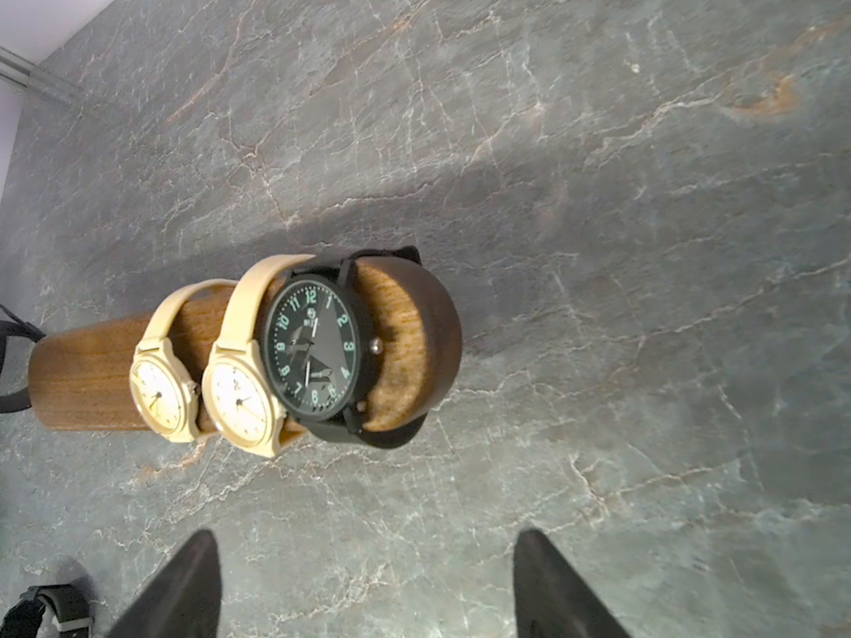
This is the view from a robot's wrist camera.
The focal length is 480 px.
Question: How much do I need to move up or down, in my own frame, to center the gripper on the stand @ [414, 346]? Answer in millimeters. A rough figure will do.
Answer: up by 15 millimetres

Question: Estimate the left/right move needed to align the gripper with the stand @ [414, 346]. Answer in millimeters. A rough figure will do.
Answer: right by 14 millimetres

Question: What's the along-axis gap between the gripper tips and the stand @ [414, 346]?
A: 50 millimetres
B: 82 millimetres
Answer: A

